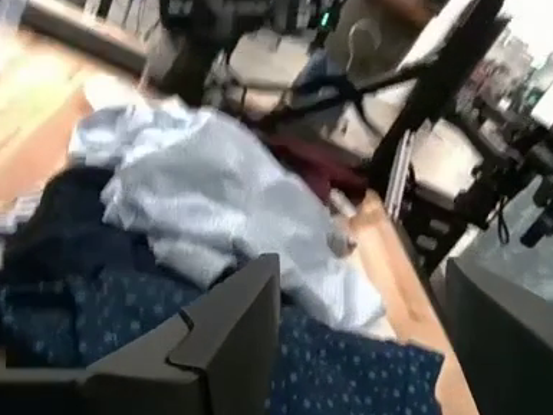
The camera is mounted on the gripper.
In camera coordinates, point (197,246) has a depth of 14.0 in.
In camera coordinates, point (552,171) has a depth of 28.4 in.
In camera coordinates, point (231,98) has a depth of 30.7 in.
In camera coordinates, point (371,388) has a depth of 13.4 in.
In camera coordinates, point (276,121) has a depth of 31.3 in.
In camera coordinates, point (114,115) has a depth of 19.3 in.
